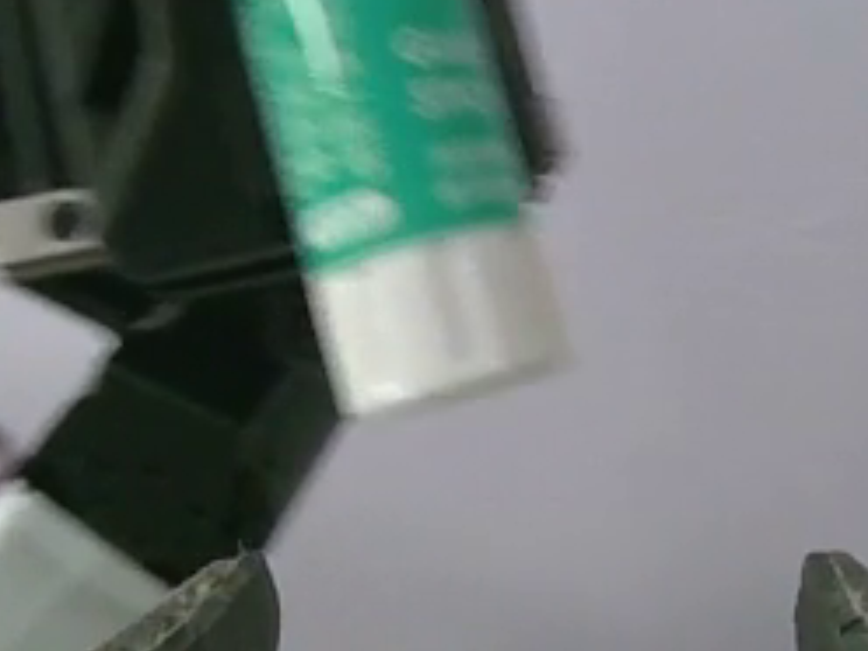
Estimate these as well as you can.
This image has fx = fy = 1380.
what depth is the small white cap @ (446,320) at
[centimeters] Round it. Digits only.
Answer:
10
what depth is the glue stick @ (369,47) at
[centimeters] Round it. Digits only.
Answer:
10
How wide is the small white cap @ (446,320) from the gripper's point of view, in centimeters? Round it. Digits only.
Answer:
1
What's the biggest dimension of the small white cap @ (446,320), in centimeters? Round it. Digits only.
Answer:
2
